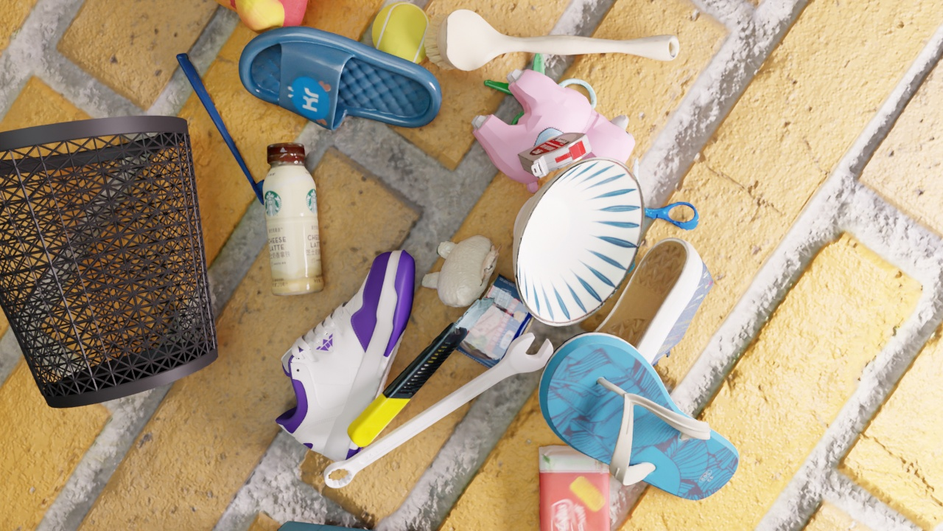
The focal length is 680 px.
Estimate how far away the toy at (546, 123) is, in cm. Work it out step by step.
Edges: (508, 75), (634, 145)
Actual span ≈ 15.1 cm
Span in pixels = √((634 - 508)² + (145 - 75)²) = 144 px
Distance from the camera = focal length × actual span / span in pixels = 680 × 15.1 / 144 = 71.3 cm
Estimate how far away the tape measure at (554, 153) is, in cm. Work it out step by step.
Edges: (523, 168), (588, 138)
Actual span ≈ 6.9 cm
Span in pixels = √((588 - 523)² + (168 - 138)²) = 72 px
Distance from the camera = focal length × actual span / span in pixels = 680 × 6.9 / 72 = 65.2 cm
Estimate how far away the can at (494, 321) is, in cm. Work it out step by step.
Edges: (514, 283), (470, 357)
Actual span ≈ 9.3 cm
Span in pixels = √((514 - 470)² + (357 - 283)²) = 86 px
Distance from the camera = focal length × actual span / span in pixels = 680 × 9.3 / 86 = 73.5 cm
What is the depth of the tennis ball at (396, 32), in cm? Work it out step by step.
Edges: (403, 1), (403, 58)
Actual span ≈ 6.1 cm
Span in pixels = 58 - 1 = 57 px
Distance from the camera = focal length × actual span / span in pixels = 680 × 6.1 / 57 = 72.8 cm
